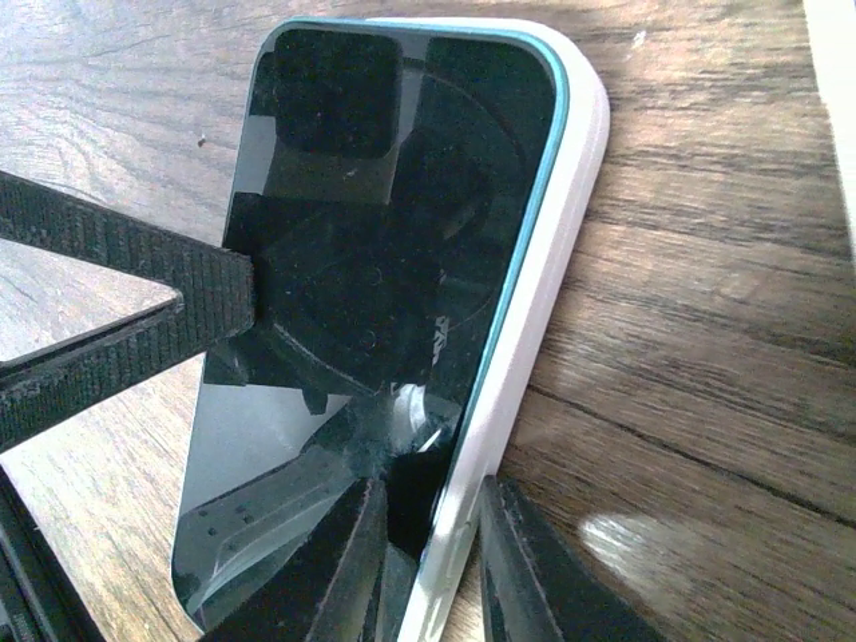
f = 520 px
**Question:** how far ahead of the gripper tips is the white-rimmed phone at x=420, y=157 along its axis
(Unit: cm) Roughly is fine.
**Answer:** 2 centimeters

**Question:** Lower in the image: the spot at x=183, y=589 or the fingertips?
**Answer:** the spot at x=183, y=589

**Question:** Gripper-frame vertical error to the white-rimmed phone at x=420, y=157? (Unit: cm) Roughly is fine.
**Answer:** 6 centimeters up

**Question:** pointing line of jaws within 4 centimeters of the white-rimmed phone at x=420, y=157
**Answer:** no

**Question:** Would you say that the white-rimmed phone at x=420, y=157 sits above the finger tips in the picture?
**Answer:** yes

